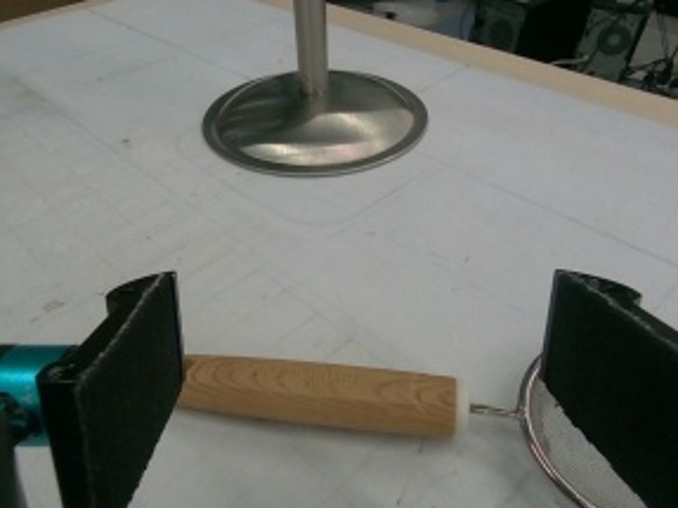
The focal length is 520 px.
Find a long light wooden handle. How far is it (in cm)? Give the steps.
Location: (282, 391)
Opposite edges: (320, 423), (326, 364)
Span in the image = √((326 - 320)² + (423 - 364)²) = 59 px
Actual span ≈ 1.9 cm
Depth = focal length × actual span / span in the image = 520 × 1.9 / 59 = 16.7 cm
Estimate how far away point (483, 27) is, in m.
1.530
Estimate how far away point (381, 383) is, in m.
0.165
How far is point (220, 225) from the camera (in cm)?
26.3
